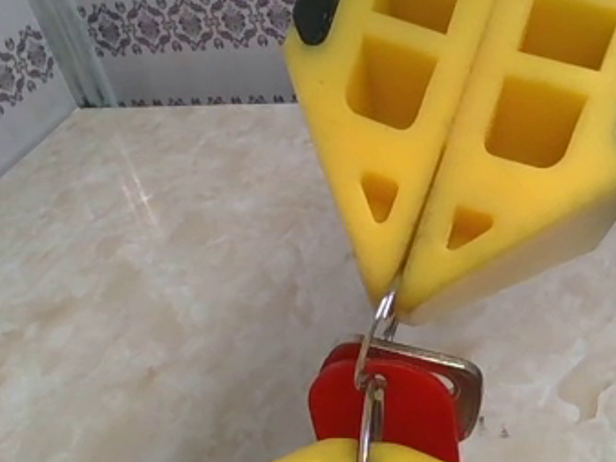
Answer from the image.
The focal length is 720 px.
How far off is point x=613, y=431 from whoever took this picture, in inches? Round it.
approx. 15 in
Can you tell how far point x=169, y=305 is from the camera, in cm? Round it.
approx. 56 cm
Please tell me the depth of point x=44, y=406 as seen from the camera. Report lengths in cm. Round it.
approx. 51 cm
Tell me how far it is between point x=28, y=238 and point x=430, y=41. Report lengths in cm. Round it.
approx. 66 cm
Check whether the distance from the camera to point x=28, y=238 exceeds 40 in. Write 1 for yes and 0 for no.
0
